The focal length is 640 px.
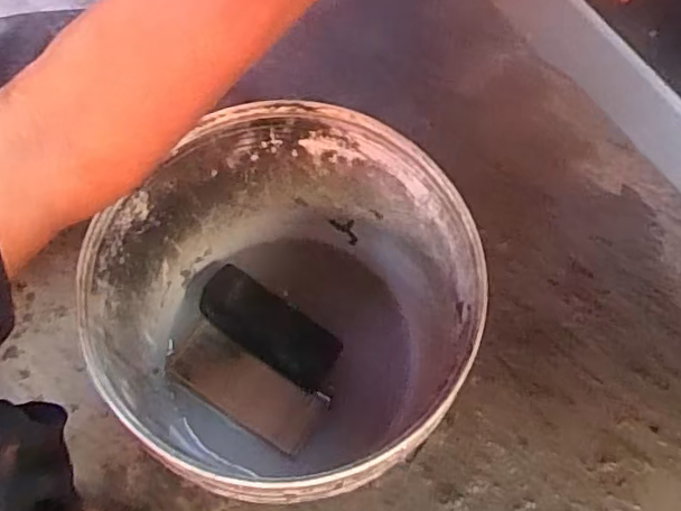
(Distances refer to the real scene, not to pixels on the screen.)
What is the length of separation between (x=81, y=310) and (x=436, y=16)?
2.382 feet

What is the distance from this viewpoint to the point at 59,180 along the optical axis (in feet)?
1.032

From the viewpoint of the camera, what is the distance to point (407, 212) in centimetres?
56.0

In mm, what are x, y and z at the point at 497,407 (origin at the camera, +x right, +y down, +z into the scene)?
(179, 173, 731)

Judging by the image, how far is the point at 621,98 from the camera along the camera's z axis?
0.360 metres

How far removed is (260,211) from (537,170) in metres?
0.422

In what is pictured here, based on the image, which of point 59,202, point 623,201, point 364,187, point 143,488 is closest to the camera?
point 59,202

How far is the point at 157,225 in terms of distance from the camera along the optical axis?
0.546 metres

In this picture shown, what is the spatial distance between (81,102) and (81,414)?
0.481m

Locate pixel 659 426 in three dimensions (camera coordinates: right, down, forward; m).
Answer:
(0.362, 0.194, 0.732)

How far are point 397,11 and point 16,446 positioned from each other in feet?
2.704

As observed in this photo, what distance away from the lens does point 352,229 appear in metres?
0.653

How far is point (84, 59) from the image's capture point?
31.8 cm

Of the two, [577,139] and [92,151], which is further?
[577,139]

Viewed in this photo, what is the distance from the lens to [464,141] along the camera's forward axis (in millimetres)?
884

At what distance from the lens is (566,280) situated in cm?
80.2

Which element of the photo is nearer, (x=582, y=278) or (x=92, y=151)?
(x=92, y=151)

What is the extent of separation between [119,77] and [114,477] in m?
0.494

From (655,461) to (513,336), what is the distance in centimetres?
20.1

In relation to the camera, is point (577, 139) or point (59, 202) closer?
point (59, 202)

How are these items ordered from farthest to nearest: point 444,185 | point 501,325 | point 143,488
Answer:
point 501,325 → point 143,488 → point 444,185

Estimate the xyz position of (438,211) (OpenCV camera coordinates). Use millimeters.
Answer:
(80, -36, 521)

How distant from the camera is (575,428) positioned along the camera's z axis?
730 mm
